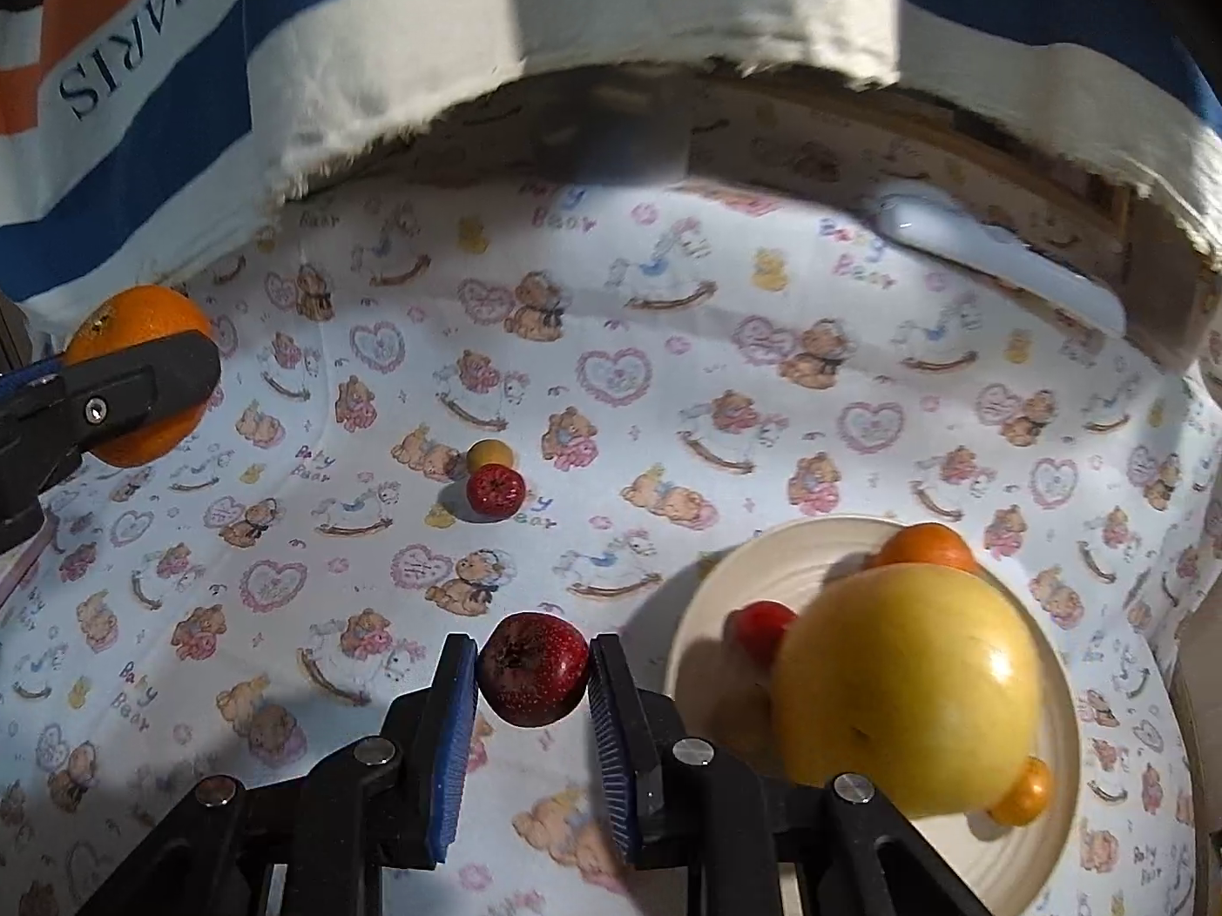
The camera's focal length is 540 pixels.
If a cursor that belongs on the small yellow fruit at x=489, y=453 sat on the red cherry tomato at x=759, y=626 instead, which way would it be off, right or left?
right
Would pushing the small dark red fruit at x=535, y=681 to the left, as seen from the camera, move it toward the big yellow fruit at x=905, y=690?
no
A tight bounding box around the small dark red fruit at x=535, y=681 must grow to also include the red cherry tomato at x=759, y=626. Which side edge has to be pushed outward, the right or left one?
right
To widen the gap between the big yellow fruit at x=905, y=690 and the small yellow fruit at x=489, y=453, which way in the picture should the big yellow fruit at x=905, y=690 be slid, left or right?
right
